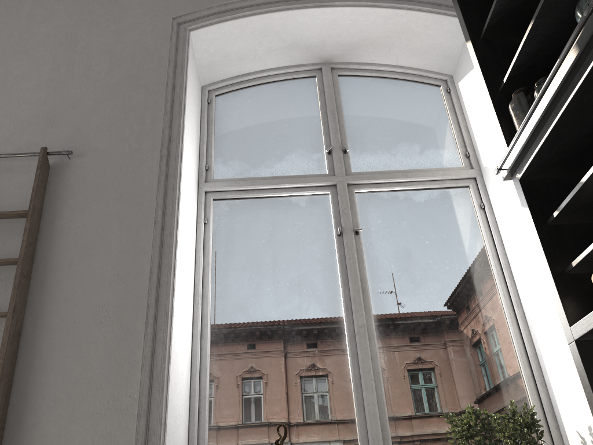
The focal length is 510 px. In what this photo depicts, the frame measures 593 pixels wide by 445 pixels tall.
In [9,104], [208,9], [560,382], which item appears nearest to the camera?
[560,382]

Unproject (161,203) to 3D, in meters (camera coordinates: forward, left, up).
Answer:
(2.53, 0.67, 0.12)

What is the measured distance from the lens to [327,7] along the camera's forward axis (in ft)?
11.0

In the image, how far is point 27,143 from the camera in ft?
9.04

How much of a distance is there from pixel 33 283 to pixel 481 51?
7.94ft

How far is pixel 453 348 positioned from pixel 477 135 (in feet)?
4.54

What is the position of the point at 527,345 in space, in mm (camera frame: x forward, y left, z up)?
(2687, -1207, -621)

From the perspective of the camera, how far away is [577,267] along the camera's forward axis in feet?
6.25

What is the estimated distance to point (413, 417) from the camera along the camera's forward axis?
2.54 metres

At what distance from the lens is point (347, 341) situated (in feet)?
8.96

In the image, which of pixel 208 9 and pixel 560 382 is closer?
pixel 560 382

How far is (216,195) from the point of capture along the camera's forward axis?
3.18m

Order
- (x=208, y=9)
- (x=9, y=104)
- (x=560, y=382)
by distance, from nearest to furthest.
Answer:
(x=560, y=382) → (x=9, y=104) → (x=208, y=9)

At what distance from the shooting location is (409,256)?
2.99m

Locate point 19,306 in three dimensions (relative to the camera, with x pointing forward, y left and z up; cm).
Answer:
(223, 120, -35)

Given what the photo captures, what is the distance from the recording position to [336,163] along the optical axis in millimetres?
3276

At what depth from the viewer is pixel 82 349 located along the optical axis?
2192 millimetres

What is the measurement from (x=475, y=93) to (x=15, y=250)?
2780mm

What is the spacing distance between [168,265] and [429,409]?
57.7 inches

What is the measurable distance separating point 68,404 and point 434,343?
1.79 meters

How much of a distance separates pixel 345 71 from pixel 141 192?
1870mm

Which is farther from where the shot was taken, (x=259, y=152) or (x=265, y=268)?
(x=259, y=152)

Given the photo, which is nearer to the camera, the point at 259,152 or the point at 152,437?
the point at 152,437
